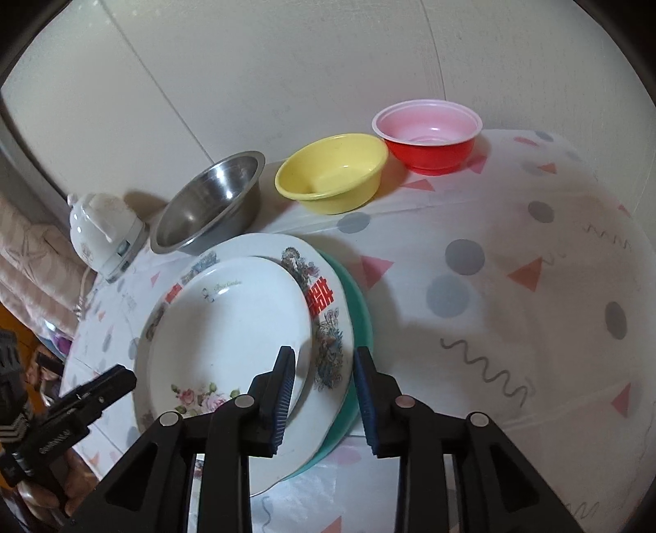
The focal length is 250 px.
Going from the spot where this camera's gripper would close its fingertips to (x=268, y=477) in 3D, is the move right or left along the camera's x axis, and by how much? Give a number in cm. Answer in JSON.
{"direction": "left", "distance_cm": 2.9}

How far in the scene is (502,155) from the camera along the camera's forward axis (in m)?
0.206

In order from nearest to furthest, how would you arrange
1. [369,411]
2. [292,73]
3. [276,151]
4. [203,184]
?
1. [369,411]
2. [292,73]
3. [203,184]
4. [276,151]

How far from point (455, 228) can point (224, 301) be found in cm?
20.2

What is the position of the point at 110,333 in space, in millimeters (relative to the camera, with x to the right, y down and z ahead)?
(-334, 76, 287)

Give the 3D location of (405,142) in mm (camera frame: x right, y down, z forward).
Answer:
(72, -125, 185)

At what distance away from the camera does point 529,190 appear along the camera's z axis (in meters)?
0.170

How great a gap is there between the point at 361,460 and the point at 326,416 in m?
0.046

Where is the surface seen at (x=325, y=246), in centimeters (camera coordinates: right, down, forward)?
(0.2, -3.4, 21.7)

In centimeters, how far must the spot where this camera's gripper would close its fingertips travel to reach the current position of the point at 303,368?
1.6

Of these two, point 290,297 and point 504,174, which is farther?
point 504,174

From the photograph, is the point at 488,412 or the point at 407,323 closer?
the point at 488,412

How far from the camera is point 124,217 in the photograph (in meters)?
0.360

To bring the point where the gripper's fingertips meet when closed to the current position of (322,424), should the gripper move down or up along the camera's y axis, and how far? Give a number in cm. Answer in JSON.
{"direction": "down", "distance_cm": 3.0}

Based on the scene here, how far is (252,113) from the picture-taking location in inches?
11.90

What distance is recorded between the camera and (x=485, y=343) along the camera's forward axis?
0.428ft

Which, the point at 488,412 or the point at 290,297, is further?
the point at 290,297

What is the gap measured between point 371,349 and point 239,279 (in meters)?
0.120

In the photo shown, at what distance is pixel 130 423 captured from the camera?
183mm

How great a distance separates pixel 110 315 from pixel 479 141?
1.998 ft

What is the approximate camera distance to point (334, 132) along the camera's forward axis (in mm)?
329

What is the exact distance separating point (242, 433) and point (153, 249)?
0.863 feet

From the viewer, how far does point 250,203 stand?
255 mm

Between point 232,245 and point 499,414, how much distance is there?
0.235m

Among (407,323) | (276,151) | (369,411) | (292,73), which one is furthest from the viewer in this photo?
(276,151)

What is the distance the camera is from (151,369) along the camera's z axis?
170 millimetres

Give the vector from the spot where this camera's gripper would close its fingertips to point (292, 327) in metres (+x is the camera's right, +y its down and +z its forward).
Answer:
(-0.021, -0.010, 0.031)
